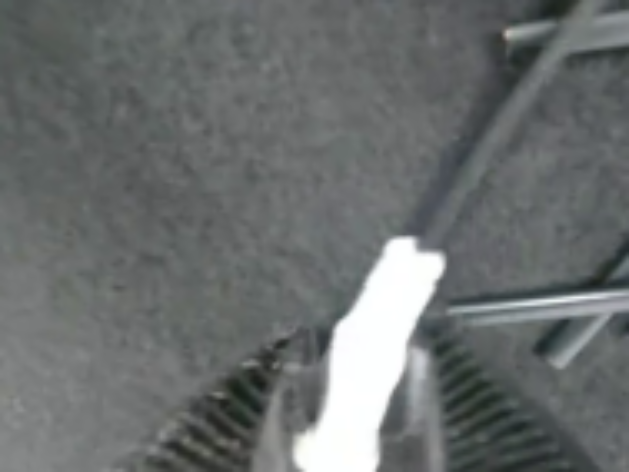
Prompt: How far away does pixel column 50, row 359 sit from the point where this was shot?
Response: 14.5 cm

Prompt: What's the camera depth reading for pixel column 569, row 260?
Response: 11.3 cm

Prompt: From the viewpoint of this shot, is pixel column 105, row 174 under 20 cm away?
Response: Yes

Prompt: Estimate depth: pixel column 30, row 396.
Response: 15.1 cm

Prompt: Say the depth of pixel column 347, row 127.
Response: 10.8 cm

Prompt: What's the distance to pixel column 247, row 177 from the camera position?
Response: 11.5 cm

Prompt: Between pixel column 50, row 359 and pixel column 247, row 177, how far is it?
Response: 6.3 cm

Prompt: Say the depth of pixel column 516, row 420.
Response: 9.7 cm

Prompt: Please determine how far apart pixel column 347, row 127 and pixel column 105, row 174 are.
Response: 4.3 cm

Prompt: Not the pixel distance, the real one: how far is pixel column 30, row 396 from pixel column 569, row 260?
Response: 11.5 cm

